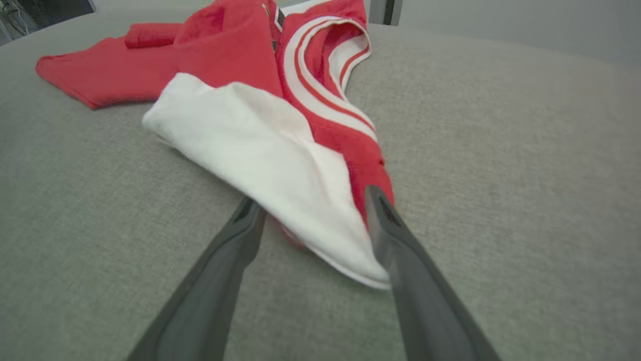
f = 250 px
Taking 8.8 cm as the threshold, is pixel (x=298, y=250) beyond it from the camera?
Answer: Yes.
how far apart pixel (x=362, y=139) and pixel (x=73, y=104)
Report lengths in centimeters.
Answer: The estimated distance from pixel (x=73, y=104) to pixel (x=362, y=139) is 23.0 cm.
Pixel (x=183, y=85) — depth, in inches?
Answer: The distance from the camera to pixel (x=183, y=85) is 5.6 in.
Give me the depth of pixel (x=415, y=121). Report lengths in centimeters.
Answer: Along the camera's viewing axis, pixel (x=415, y=121) is 16.3 cm out.
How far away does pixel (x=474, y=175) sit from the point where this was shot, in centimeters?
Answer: The z-distance from the camera to pixel (x=474, y=175) is 13.3 cm.
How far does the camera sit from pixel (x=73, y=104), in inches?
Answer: In camera coordinates, pixel (x=73, y=104) has a depth of 7.4 in.
